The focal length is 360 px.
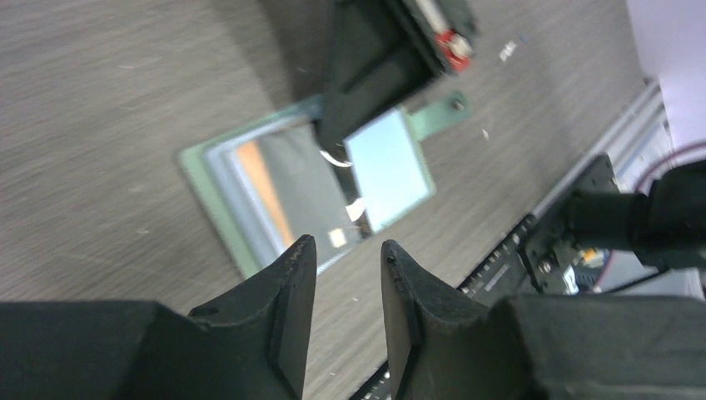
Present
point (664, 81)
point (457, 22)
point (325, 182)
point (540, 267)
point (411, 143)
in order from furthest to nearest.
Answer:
1. point (664, 81)
2. point (540, 267)
3. point (411, 143)
4. point (325, 182)
5. point (457, 22)

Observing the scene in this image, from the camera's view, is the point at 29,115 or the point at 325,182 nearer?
the point at 29,115

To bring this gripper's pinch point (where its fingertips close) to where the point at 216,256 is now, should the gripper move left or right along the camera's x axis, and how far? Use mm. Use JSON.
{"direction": "left", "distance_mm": 76}

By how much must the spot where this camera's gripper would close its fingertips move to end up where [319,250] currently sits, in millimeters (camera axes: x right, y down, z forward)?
(-20, 14, 91)

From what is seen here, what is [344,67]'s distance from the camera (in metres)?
0.193

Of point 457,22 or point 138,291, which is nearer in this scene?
point 457,22

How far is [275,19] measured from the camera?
0.734 ft

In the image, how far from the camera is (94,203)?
17.7cm

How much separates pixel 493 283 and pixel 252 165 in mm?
249

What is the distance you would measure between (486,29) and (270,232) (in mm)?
271

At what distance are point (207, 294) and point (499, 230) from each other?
0.264 metres

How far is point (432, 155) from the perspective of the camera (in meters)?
0.296

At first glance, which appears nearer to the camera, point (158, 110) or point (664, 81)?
point (158, 110)

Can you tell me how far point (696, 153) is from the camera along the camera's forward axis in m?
0.549

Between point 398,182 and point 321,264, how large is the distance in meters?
0.086

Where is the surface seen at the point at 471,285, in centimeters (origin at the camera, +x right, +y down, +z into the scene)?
(10.7, 7.5, 32.3)

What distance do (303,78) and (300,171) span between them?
0.200 feet

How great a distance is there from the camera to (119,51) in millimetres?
181

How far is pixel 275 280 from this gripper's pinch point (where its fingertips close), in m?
0.057

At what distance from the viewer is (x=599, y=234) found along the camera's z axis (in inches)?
14.16

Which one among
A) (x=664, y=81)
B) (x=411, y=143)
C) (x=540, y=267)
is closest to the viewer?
(x=411, y=143)

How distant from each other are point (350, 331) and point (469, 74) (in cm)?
23.9

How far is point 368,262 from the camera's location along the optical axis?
26.4cm

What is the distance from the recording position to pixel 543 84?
378 mm

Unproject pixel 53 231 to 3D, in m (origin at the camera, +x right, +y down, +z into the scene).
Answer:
(-0.142, 0.014, 0.169)

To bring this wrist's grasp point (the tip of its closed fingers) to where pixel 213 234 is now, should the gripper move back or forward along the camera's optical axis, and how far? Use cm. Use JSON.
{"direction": "forward", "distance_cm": 5.7}

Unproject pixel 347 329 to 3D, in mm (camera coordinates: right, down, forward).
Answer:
(-4, 90, 255)
